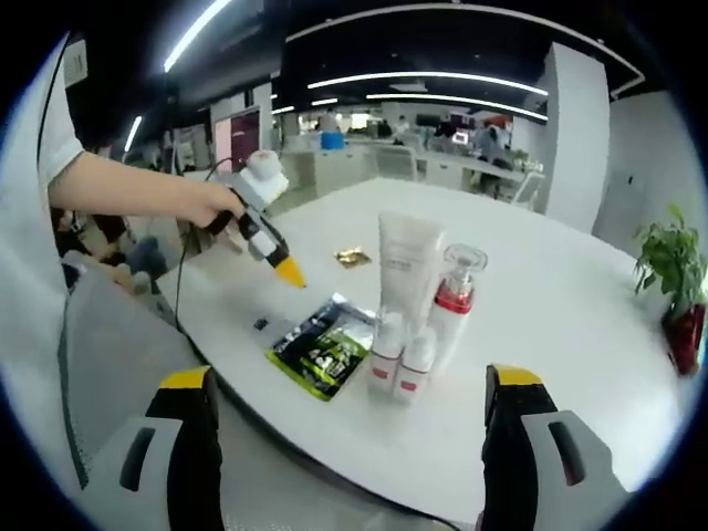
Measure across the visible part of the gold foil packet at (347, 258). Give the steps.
Physical size ≈ 6.6 cm
Edge pixels: (337, 261), (366, 255)
Apparent size = sqrt((366 - 337)^2 + (261 - 255)^2) = 30 px
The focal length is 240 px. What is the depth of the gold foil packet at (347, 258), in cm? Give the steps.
Distance from the camera = focal length * physical size / apparent size = 240 * 6.6 / 30 = 52.8 cm
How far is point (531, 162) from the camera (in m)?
3.293
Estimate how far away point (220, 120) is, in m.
0.652
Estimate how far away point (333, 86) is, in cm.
386.7
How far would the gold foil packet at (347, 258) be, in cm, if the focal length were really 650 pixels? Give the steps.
Distance from the camera = focal length * physical size / apparent size = 650 * 6.6 / 30 = 143.0 cm
